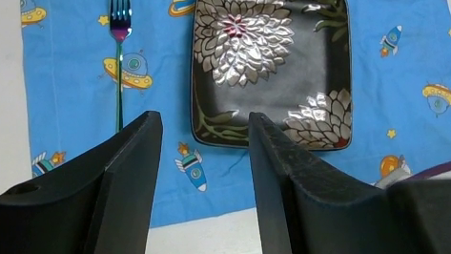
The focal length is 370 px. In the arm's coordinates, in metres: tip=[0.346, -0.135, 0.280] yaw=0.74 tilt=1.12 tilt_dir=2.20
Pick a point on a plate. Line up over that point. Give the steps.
Plate: at (273, 41)
Going straight down, the gripper lands at: (156, 144)
Gap right in the picture ~ 0.135 m
Gap up in the picture ~ 0.122 m
Picture right, in the arm's axes = (cos(yaw), sin(yaw)) = (cos(0.74), sin(0.74)) = (0.738, 0.674)
Picture up, in the arm's axes = (-sin(yaw), cos(yaw)) = (-0.674, 0.738)
Move = gap right * picture right + gap up * picture up = 0.135 * (0.738, 0.674) + 0.122 * (-0.674, 0.738) = (0.017, 0.181) m
Goal = tip + move = (0.346, -0.135) + (0.017, 0.181) = (0.363, 0.046) m
Length of the move = sqrt(0.017**2 + 0.181**2) = 0.182 m
Lined up to begin with (within 0.02 m)? 0.182 >= 0.02, so no
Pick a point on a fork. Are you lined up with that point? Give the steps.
Fork: at (120, 12)
Going straight down, the gripper lands at: (156, 144)
Gap right in the picture ~ -0.045 m
Gap up in the picture ~ 0.142 m
Picture right, in the arm's axes = (cos(yaw), sin(yaw)) = (cos(0.74), sin(0.74)) = (0.738, 0.674)
Picture up, in the arm's axes = (-sin(yaw), cos(yaw)) = (-0.674, 0.738)
Move = gap right * picture right + gap up * picture up = -0.045 * (0.738, 0.674) + 0.142 * (-0.674, 0.738) = (-0.129, 0.074) m
Goal = tip + move = (0.346, -0.135) + (-0.129, 0.074) = (0.217, -0.061) m
Length of the move = sqrt((-0.129)**2 + 0.074**2) = 0.149 m
Lined up (within 0.02 m)? 0.149 >= 0.02, so no
